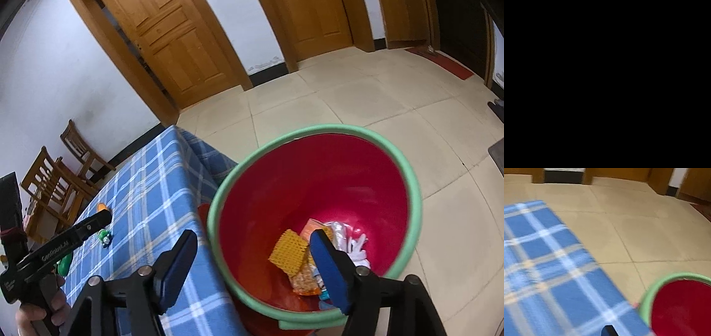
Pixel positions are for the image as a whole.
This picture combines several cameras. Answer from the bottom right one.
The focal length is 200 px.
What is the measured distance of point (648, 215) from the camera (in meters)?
1.643

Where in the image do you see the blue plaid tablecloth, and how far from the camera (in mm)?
(524, 274), 211 mm

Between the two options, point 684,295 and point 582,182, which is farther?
point 582,182

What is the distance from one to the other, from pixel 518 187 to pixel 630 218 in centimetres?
95.5

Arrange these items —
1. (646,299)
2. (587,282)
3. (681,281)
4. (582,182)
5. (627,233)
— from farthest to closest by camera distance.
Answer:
(582,182) → (627,233) → (681,281) → (646,299) → (587,282)

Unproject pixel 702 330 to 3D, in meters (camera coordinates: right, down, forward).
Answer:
(0.229, 0.165, 0.389)

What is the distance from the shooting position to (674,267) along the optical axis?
4.111 ft

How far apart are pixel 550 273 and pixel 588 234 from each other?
1.013m

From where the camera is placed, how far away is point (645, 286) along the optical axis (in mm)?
1047

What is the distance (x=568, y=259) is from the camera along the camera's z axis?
248 mm

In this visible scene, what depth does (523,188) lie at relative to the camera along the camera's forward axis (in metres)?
1.466

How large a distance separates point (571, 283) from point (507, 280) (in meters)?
0.074

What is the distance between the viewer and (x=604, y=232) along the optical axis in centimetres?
129.2

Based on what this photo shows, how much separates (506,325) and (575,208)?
131.8 centimetres

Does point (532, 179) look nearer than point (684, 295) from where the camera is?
No

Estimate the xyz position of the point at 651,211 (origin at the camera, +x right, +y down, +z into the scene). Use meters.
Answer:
(0.405, -0.362, 1.725)

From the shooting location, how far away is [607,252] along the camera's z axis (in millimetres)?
1154

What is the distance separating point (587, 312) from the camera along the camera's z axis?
0.201 meters
